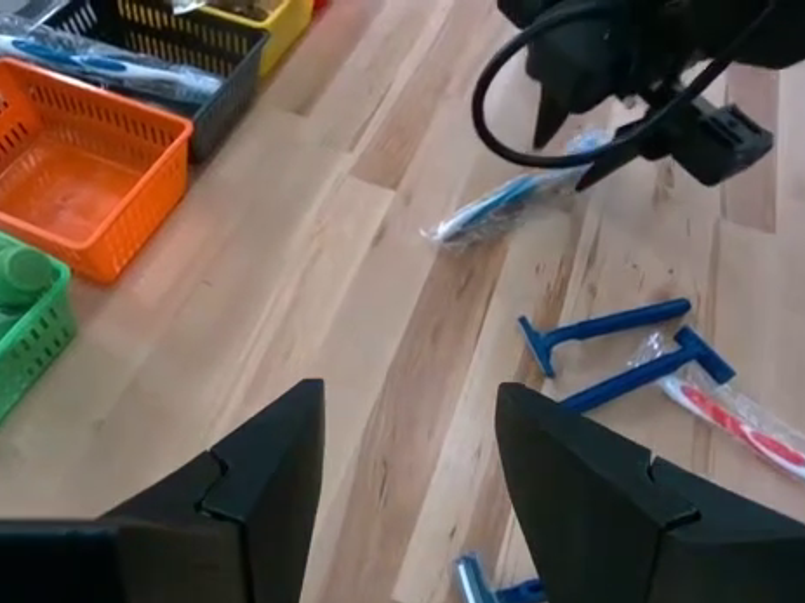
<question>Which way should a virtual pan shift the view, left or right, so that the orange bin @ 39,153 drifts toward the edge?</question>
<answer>right</answer>
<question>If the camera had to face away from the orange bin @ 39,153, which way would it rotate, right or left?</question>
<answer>right</answer>
